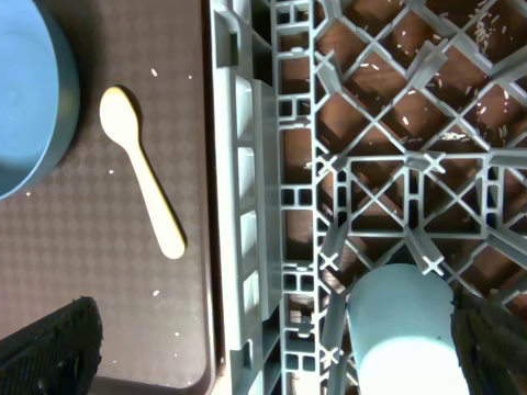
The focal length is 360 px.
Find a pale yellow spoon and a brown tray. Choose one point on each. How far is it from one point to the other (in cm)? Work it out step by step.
Pale yellow spoon: pixel (116, 114), depth ≈ 31.1 cm
Brown tray: pixel (56, 245), depth ≈ 35.0 cm
Gap across the image ≈ 14.2 cm
Depth gap = 35.0 − 31.1 = 3.9 cm
Distance = √(gap across the image² + depth gap²) = √(14.2² + 3.9²) = 14.7 cm
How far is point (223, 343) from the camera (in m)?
0.313
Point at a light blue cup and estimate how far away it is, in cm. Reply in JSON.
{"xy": [0, 92], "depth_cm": 34.3}
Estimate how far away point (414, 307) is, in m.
0.194
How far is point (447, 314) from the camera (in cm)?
19.1
